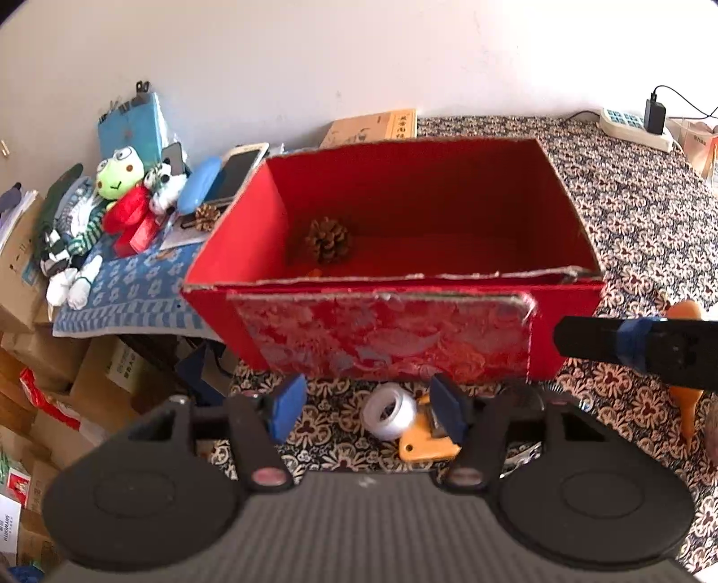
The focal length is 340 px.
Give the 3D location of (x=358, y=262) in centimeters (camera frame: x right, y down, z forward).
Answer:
(-1.3, -4.0, 37.5)

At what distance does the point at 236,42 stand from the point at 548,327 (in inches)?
28.78

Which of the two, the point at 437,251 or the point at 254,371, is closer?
the point at 254,371

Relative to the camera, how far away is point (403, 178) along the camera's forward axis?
0.329 m

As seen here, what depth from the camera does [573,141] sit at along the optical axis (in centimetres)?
47.4

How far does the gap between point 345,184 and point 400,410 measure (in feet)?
0.779

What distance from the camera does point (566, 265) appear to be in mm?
216

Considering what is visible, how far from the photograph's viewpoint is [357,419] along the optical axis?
267 mm

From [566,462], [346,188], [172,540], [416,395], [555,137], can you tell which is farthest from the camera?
[555,137]

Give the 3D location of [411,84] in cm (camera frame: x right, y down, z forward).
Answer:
(8.2, -42.2, 56.1)

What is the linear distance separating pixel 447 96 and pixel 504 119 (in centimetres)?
12.2

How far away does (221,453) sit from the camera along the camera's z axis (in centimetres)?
26.2

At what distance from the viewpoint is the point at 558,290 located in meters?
0.161

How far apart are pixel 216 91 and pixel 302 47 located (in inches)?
8.83

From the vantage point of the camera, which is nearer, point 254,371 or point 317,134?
point 254,371

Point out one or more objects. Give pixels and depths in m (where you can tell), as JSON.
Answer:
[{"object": "power strip", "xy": [633, 125]}, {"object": "frog plush", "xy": [119, 172], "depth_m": 0.545}, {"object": "red cardboard box", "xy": [386, 341], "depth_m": 0.217}, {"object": "yellow tape measure", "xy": [426, 442], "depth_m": 0.226}, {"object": "blue cloth", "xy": [130, 286], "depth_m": 0.479}, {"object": "clear tape roll", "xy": [389, 411]}]

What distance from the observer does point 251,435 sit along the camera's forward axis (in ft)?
0.243

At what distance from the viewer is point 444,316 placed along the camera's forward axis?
7.34 inches
